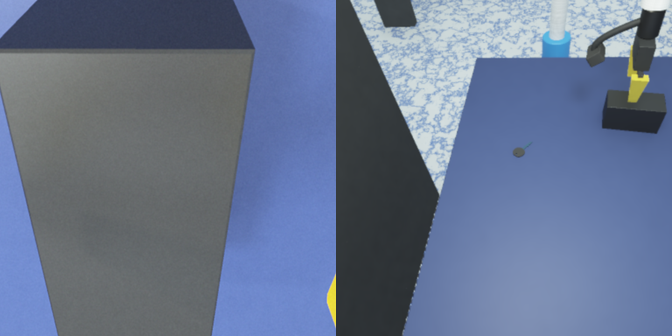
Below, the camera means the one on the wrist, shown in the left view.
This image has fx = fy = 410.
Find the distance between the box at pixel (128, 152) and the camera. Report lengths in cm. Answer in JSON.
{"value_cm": 11.0}
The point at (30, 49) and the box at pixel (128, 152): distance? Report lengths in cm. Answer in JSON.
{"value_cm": 3.6}
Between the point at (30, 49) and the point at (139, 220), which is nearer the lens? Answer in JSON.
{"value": "point at (30, 49)"}
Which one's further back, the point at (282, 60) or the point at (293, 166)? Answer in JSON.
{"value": "point at (293, 166)"}
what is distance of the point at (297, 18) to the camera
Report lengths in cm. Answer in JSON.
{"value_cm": 15.8}
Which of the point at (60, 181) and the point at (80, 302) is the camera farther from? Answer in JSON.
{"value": "point at (80, 302)"}
